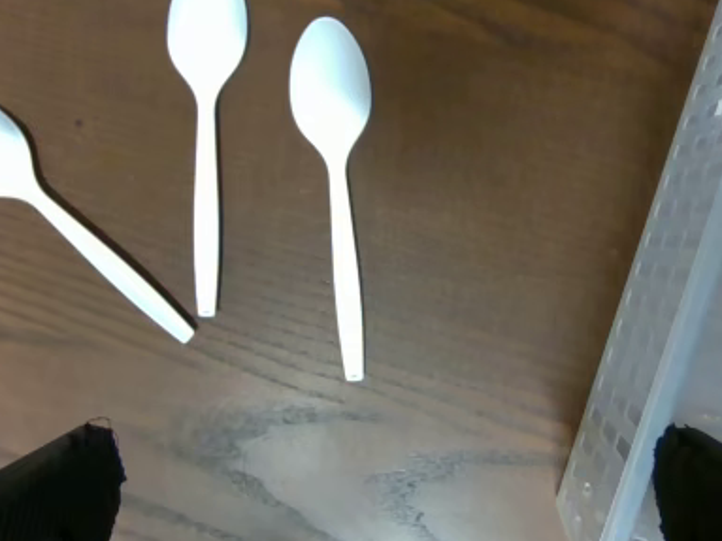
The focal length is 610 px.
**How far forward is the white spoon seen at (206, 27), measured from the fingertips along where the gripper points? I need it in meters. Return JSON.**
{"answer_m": 0.226}

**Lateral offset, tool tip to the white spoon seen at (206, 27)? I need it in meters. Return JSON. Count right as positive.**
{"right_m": -0.080}

